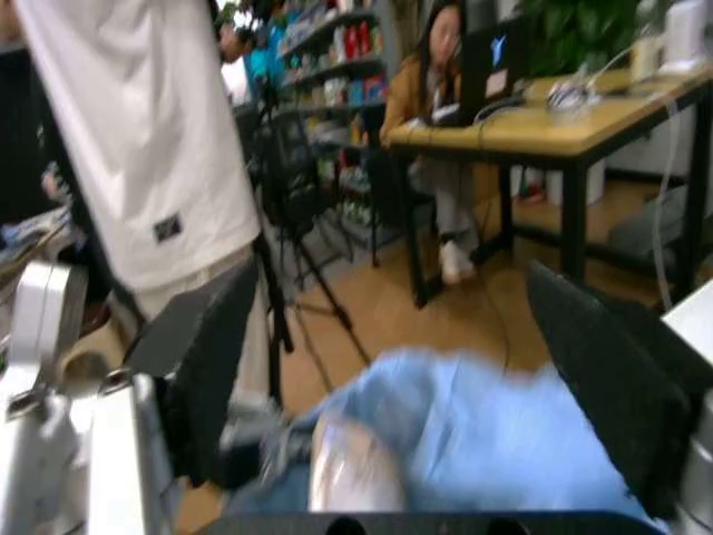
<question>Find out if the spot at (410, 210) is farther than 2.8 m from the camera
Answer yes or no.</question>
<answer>no</answer>
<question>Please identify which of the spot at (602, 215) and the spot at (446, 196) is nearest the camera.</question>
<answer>spot at (446, 196)</answer>
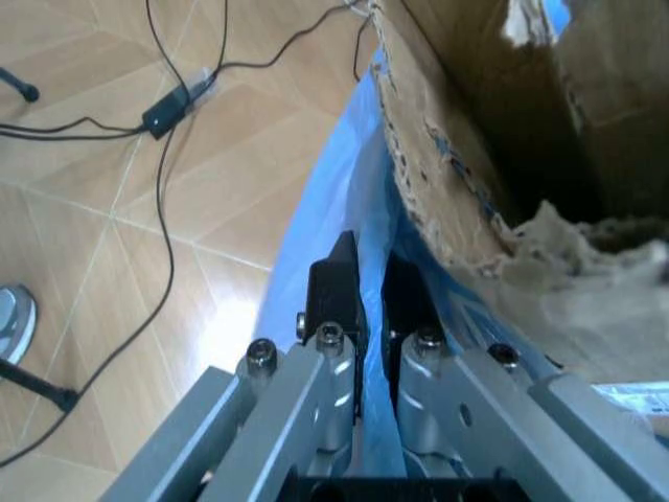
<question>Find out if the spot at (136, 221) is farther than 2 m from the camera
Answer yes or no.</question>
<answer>no</answer>
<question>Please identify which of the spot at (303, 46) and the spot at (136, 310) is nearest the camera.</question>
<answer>spot at (136, 310)</answer>
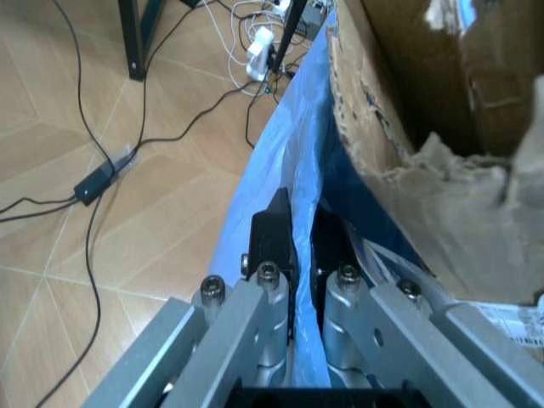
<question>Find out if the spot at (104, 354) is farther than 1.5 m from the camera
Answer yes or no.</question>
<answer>no</answer>
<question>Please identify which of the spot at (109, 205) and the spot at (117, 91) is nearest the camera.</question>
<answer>spot at (109, 205)</answer>
